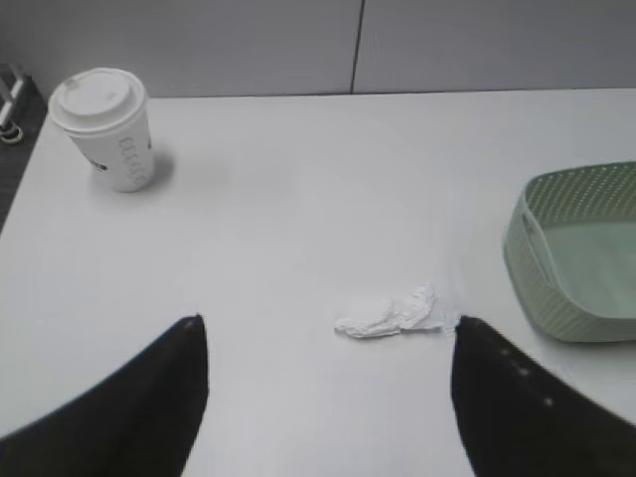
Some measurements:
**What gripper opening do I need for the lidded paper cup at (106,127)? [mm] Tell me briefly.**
The physical width of the lidded paper cup at (106,127) comes out to 84 mm.

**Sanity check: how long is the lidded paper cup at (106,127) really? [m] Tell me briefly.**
Lengthwise, the lidded paper cup at (106,127) comes in at around 0.125 m.

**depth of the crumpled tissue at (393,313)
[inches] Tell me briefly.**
The crumpled tissue at (393,313) appears at a camera distance of 18.3 in.

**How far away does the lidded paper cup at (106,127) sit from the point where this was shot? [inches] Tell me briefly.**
The lidded paper cup at (106,127) has a depth from the camera of 17.6 in.

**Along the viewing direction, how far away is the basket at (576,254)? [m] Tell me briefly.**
From where the picture was taken, the basket at (576,254) is about 0.515 m away.

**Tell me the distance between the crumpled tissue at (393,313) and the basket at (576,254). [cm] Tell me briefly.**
The estimated distance from the basket at (576,254) to the crumpled tissue at (393,313) is 21.3 cm.

